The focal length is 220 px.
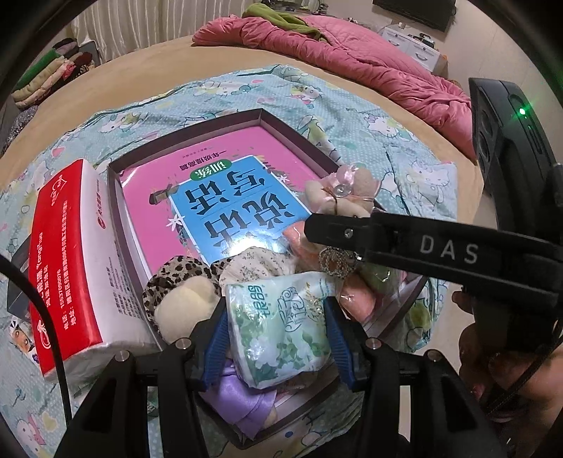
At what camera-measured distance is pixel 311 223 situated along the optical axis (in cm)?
13.4

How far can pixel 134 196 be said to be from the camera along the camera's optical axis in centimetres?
19.6

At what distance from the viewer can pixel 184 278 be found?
141 millimetres

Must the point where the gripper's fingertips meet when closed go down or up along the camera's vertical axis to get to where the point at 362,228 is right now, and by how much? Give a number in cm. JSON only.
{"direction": "up", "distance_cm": 4.3}

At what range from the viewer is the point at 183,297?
0.10 m

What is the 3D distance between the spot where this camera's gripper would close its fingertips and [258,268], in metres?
0.03

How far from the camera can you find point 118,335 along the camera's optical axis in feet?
0.27

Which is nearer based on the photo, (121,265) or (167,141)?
(121,265)

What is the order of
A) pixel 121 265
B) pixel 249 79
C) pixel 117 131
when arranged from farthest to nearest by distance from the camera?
pixel 249 79, pixel 117 131, pixel 121 265

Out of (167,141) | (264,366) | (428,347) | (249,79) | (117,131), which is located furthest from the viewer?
(249,79)

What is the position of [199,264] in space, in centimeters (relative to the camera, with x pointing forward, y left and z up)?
(15.2, 5.9, -1.3)

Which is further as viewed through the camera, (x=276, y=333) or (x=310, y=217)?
(x=310, y=217)

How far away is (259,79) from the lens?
0.40 m

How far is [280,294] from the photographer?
0.354 feet

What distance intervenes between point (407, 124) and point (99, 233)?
1.951 ft

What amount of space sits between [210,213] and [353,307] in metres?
0.15

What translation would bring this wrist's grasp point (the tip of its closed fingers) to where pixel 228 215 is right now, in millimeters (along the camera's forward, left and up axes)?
(73, 49, 64)

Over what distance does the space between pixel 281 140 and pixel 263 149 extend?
3.1 cm

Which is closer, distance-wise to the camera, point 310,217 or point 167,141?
point 310,217

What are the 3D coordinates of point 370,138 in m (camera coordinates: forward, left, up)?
(0.312, -0.155, 0.183)

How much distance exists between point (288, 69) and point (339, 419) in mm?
651

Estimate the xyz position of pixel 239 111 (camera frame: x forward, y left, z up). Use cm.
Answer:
(31.6, 6.9, 23.3)

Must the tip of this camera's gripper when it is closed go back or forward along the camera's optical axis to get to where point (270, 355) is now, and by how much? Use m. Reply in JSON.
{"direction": "back", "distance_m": 0.036}

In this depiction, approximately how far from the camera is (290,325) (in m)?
0.10

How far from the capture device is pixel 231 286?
4.02 inches

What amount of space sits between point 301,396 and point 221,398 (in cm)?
6.2

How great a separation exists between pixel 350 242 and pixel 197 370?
92mm
